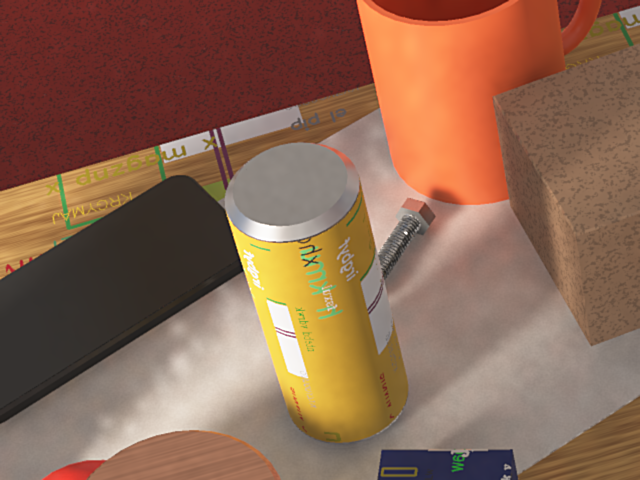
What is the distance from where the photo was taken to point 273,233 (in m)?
0.76

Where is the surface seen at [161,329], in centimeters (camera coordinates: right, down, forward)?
(-7.2, 4.1, 92.2)

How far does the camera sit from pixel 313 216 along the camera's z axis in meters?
0.76

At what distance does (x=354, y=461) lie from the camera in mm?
850

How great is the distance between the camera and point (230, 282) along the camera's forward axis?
3.065 feet

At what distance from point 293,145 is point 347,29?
4.527 ft

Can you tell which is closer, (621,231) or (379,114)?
(621,231)

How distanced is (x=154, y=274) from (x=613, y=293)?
0.22 meters

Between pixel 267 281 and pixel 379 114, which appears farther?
pixel 379 114

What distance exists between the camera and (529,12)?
2.862ft

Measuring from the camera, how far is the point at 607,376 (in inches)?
33.71

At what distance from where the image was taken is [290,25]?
7.153 feet

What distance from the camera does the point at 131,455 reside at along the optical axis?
27.58 inches

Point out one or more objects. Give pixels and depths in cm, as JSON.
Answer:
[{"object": "bolt", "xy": [404, 232], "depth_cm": 92.0}]

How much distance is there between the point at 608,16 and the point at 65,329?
12.42 inches

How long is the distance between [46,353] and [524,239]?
0.22m

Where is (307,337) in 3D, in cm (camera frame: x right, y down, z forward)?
(-0.5, 3.9, 80.3)
